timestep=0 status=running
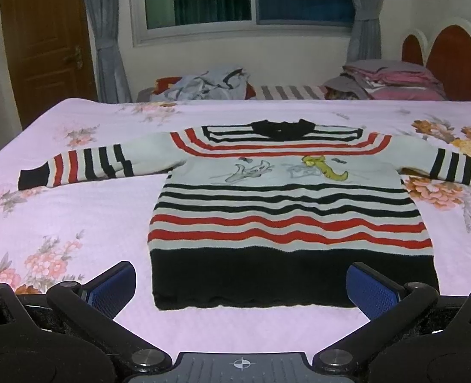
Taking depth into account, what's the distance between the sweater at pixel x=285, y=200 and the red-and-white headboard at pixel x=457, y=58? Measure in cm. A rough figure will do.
distance from the sweater at pixel x=285, y=200 to the red-and-white headboard at pixel x=457, y=58 is roughly 170 cm
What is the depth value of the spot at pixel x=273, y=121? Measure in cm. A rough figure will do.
Along the camera's viewing axis, the spot at pixel x=273, y=121 is 84 cm out.
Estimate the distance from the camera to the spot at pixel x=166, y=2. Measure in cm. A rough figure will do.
The depth of the spot at pixel x=166, y=2 is 206 cm.
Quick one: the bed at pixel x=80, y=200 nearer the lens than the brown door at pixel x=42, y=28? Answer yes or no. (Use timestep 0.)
yes
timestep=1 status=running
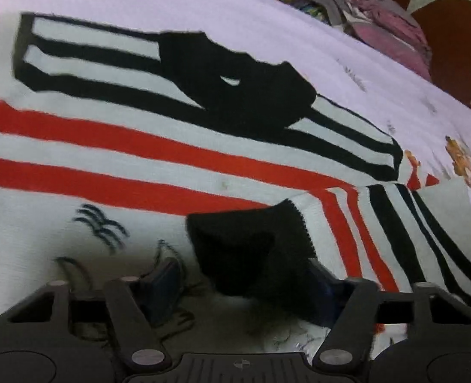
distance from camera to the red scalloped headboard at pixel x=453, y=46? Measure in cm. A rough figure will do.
The red scalloped headboard at pixel x=453, y=46 sits 114 cm from the camera.
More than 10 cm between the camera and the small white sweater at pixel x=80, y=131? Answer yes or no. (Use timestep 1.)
yes
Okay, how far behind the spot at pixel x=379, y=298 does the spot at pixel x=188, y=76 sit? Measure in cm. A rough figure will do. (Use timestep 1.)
The difference in camera distance, the spot at pixel x=188, y=76 minus the spot at pixel x=379, y=298, is 16 cm.
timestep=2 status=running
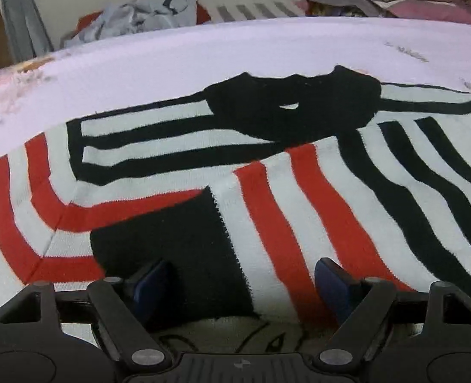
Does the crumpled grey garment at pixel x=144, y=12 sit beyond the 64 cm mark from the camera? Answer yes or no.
yes
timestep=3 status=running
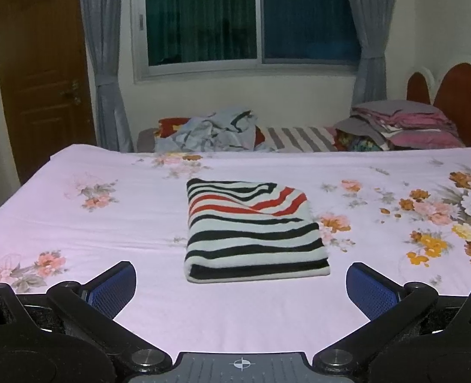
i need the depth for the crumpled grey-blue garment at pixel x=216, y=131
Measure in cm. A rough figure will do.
In this image, the depth of the crumpled grey-blue garment at pixel x=216, y=131 is roughly 178 cm.
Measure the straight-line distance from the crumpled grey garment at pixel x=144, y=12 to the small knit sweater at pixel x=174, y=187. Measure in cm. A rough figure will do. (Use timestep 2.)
The real-world distance between the crumpled grey garment at pixel x=144, y=12 and the small knit sweater at pixel x=174, y=187 is approximately 123 cm.
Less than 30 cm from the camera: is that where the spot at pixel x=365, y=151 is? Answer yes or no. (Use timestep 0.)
no
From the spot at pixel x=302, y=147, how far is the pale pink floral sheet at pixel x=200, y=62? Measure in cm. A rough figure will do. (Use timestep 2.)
The pale pink floral sheet at pixel x=200, y=62 lies at a distance from the spot at pixel x=302, y=147 of about 19 cm.
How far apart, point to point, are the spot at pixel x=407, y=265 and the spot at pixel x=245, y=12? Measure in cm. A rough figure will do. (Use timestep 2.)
The straight-line distance between the spot at pixel x=407, y=265 and the spot at pixel x=245, y=12 is 161 cm.
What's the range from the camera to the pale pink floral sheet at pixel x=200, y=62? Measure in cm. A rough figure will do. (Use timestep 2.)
The pale pink floral sheet at pixel x=200, y=62 appears at a camera distance of 33 cm.
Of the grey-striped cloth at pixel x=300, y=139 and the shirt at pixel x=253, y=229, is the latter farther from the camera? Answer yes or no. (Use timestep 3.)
no
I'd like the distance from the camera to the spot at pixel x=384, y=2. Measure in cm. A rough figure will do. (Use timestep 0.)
The z-distance from the camera to the spot at pixel x=384, y=2 is 195 cm.
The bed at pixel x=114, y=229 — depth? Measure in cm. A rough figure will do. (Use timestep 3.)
In camera coordinates, the bed at pixel x=114, y=229 has a depth of 59 cm.
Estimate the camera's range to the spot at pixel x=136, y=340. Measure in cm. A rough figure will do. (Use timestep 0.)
Along the camera's viewing axis, the spot at pixel x=136, y=340 is 7 cm out.
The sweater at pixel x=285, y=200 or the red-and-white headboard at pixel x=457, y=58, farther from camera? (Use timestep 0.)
Of the sweater at pixel x=285, y=200 and the red-and-white headboard at pixel x=457, y=58, the camera is farther from the red-and-white headboard.
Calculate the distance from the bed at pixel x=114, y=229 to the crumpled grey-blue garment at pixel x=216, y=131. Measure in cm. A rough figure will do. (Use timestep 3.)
Straight-line distance, the bed at pixel x=114, y=229 to the crumpled grey-blue garment at pixel x=216, y=131: 126 cm.
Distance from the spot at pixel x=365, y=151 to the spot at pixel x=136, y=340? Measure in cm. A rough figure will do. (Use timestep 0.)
Taking depth into account, the spot at pixel x=136, y=340 and the spot at pixel x=365, y=151 are 68 cm apart.
